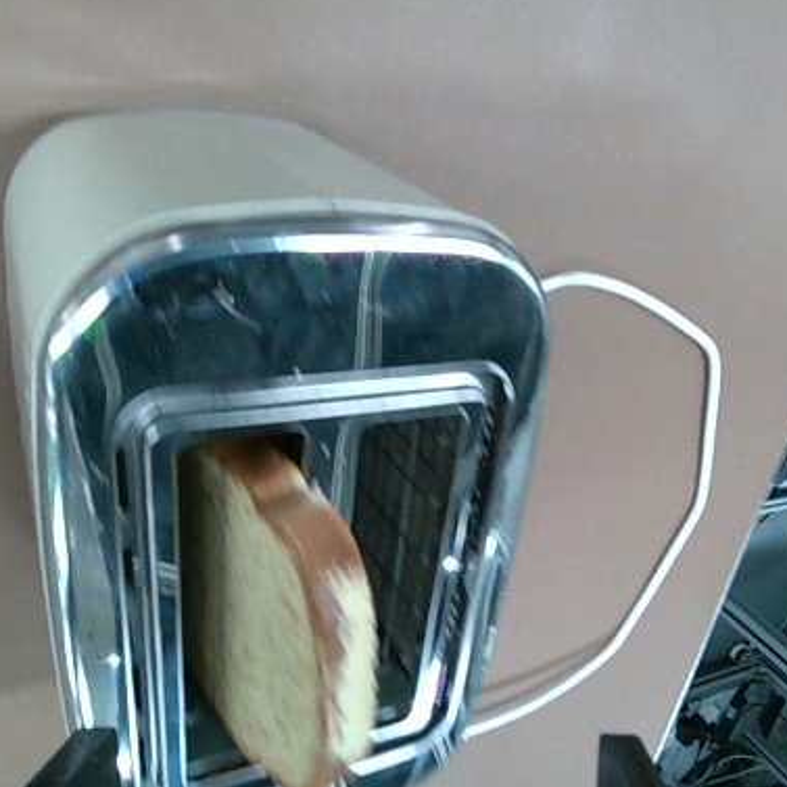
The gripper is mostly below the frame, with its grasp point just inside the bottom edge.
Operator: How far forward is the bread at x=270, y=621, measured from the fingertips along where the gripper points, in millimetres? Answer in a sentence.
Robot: Projected onto the approach axis, the distance from the fingertips to the bread at x=270, y=621 comes to 66 millimetres.
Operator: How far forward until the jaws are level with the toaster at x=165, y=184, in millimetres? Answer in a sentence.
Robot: To be level with the toaster at x=165, y=184, the gripper must still advance 67 millimetres.
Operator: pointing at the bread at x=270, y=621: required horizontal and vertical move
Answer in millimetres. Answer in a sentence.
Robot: Aligning the claw with the bread at x=270, y=621 in the tool frame takes 31 millimetres left and 6 millimetres up.
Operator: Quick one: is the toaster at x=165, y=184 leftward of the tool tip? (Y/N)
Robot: Y
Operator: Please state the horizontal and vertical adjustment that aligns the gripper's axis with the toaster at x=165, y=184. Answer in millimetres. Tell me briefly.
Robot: Move the gripper 57 millimetres left and 126 millimetres up.
